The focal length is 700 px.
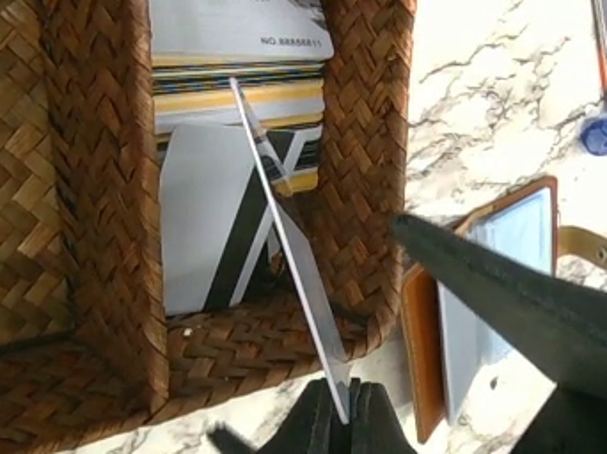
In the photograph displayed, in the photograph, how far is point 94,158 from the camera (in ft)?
0.729

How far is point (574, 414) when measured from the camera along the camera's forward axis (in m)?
0.193

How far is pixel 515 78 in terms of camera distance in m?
0.389

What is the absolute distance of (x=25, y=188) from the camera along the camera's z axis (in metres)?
0.250

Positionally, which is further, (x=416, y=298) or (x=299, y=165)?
(x=416, y=298)

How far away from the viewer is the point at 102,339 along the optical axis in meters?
0.241

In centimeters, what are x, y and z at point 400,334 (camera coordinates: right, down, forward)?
(5.2, 5.8, 37.1)

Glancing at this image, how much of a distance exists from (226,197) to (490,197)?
19.6 cm

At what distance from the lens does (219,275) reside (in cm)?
28.5

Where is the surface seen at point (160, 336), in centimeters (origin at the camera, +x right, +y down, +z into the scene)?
(-4.1, 3.2, 20.4)

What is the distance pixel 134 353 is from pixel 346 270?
93mm

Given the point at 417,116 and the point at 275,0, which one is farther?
the point at 417,116

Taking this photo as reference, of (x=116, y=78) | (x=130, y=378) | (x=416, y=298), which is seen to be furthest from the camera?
(x=416, y=298)

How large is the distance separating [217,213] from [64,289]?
0.062 m

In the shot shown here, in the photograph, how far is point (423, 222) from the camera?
181 millimetres

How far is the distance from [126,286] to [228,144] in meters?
0.064

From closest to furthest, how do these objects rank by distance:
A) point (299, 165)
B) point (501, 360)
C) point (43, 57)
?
point (43, 57), point (299, 165), point (501, 360)

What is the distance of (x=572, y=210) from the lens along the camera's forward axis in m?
0.454

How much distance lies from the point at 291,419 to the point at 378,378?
265mm

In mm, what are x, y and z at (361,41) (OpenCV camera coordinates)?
(21, -65, 253)

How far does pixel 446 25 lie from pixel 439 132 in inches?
2.03

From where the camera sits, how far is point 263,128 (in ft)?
0.845

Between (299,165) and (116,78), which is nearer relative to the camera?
(116,78)
